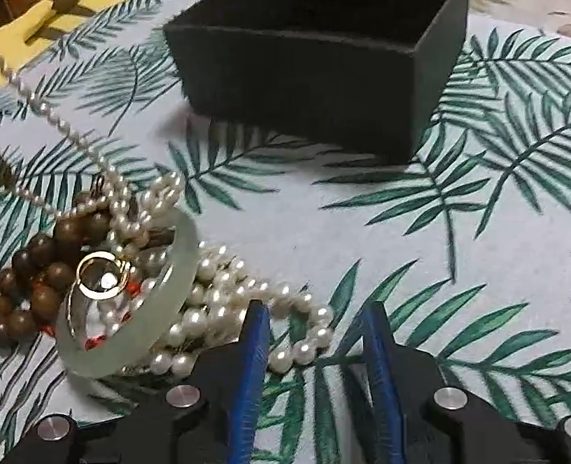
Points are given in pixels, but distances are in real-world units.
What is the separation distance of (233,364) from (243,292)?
0.175 feet

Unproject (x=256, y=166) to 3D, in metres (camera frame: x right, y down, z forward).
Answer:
(-0.014, -0.031, 0.200)

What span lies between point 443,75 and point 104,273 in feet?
0.599

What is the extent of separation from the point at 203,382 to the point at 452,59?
0.675 feet

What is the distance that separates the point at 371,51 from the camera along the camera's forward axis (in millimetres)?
147

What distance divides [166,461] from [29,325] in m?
0.121

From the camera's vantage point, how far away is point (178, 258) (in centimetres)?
13.6

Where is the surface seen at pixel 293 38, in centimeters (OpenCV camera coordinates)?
(0.2, -7.7, 16.0)

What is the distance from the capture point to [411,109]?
0.160 m

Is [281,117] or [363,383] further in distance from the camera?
[281,117]

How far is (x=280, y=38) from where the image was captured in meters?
0.163

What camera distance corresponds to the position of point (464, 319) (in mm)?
136

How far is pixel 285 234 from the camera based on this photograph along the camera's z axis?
0.565ft

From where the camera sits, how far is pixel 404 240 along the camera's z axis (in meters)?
0.160

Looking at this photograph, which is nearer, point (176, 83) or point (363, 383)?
point (363, 383)

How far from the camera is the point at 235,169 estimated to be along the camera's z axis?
0.201 m

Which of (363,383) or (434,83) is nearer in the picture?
(363,383)
